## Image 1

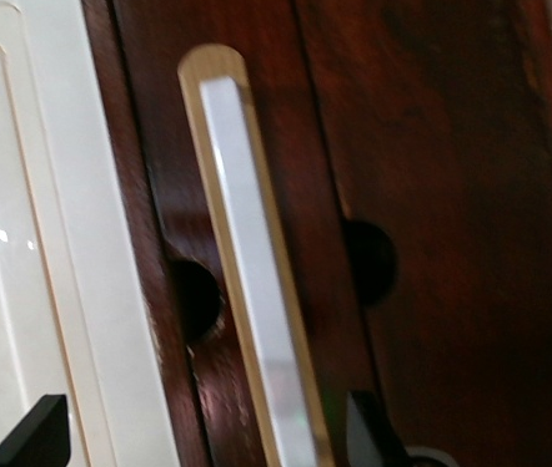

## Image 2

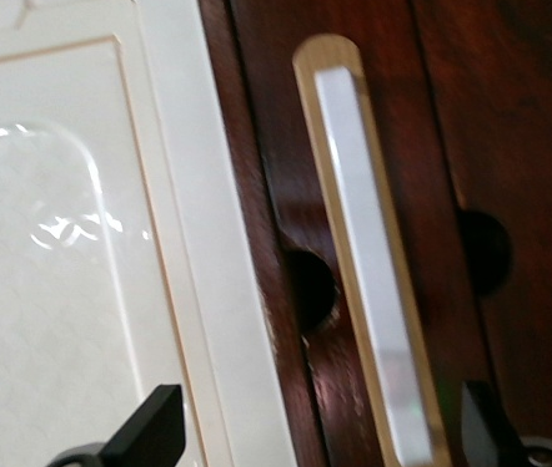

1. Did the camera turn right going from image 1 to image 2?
no
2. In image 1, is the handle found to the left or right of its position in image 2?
left
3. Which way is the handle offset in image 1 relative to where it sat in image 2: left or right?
left
